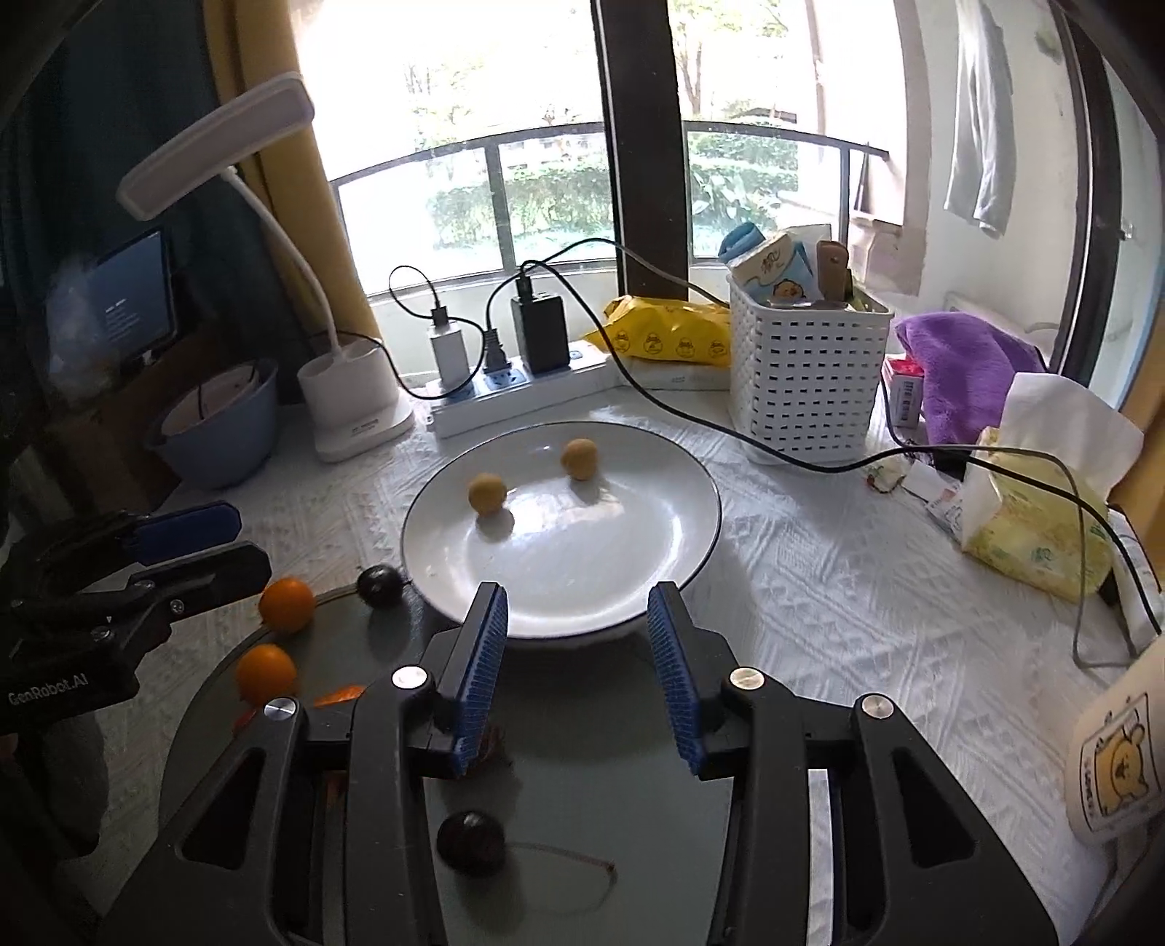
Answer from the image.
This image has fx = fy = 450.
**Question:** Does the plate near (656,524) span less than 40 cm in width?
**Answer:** yes

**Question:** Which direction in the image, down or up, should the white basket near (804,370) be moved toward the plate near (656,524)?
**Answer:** down

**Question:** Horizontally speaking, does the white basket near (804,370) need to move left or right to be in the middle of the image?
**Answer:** left

